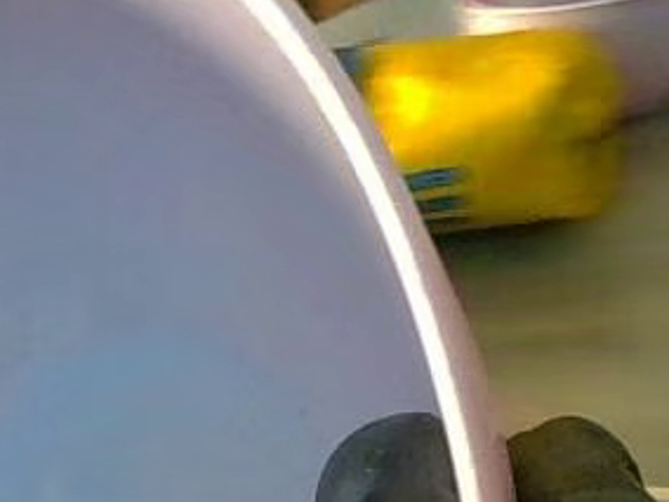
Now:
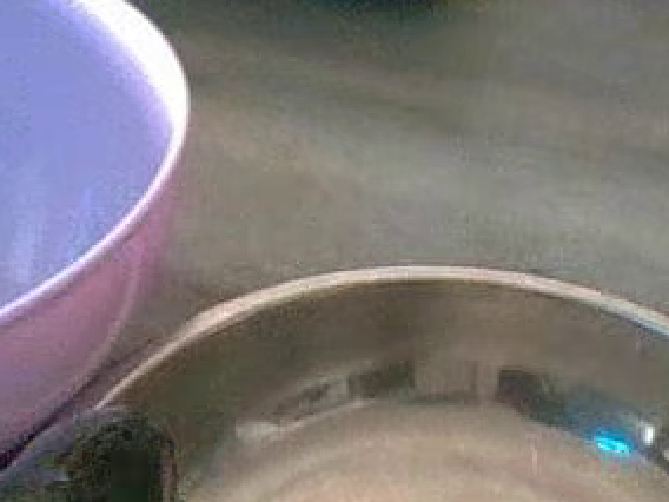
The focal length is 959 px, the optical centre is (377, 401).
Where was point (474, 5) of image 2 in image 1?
[602, 228]
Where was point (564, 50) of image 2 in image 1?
out of view
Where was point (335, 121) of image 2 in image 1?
[509, 372]
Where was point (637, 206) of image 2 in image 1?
out of view
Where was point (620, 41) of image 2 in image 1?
out of view
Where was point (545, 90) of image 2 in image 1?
out of view
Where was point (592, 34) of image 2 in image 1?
out of view
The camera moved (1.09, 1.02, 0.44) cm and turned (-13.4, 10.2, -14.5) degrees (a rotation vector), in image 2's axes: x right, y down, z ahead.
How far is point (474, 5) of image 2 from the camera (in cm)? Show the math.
In image 1: (602, 228)
Lens distortion: small
Corrected for the turn = (602, 228) rotated by (13.4, -10.2, 14.5) degrees = (503, 37)
Parallax in y = 37 - 5 = 32 px
Pixels from centre = 37 - 401 = -364 px
Depth = (focal length * move down - pixels from centre * move ahead) / parallax = (959 * 1.02 - (-364) * 0.44) / 32 = (978.18 - (-160.16)) / 32 = 1138.34 / 32 = 35.6 cm
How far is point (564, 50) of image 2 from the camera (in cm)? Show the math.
In image 1: out of view, so can't triangulate
Depth by eye ≈ 33.7 cm
